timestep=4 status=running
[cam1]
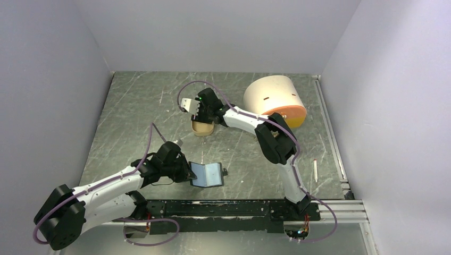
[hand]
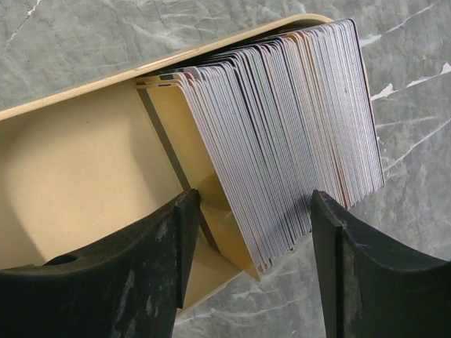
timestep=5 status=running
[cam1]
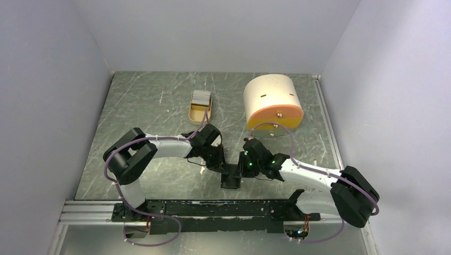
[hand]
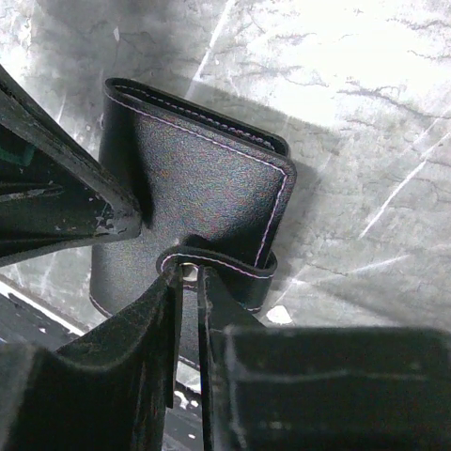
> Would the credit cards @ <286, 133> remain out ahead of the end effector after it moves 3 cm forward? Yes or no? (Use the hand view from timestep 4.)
No.
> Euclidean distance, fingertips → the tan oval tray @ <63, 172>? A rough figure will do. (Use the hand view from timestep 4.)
Approximately 8 cm.
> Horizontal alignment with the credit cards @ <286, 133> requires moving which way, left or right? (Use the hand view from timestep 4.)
Right.
